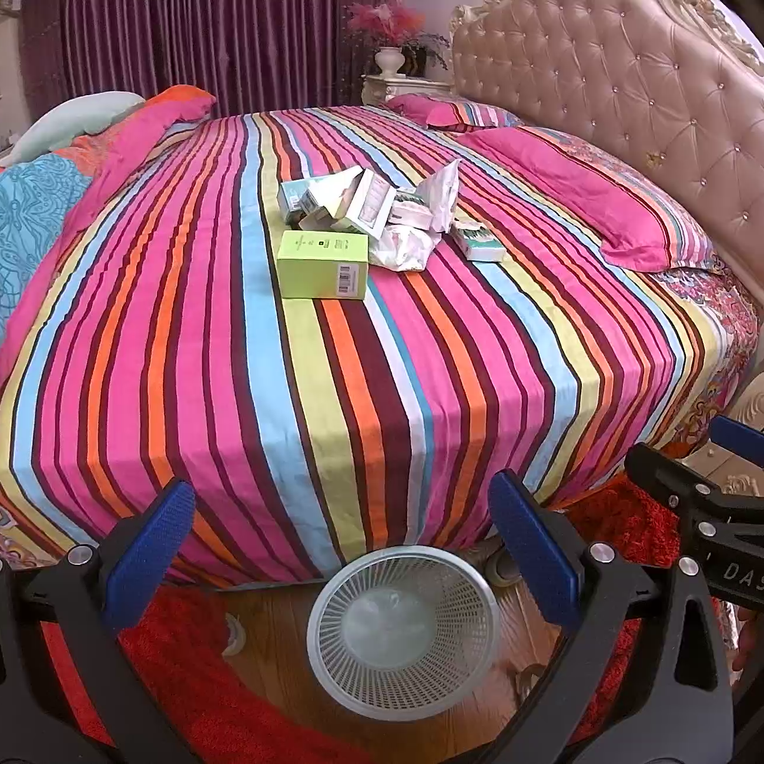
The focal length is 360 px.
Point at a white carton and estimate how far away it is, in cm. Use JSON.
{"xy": [335, 194], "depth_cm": 38.4}
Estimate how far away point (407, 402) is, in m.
0.28
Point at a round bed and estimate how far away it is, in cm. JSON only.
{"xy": [341, 382], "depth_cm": 29.3}
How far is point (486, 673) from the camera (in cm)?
32.0
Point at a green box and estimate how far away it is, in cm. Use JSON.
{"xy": [324, 265], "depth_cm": 32.2}
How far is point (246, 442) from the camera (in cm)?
26.7
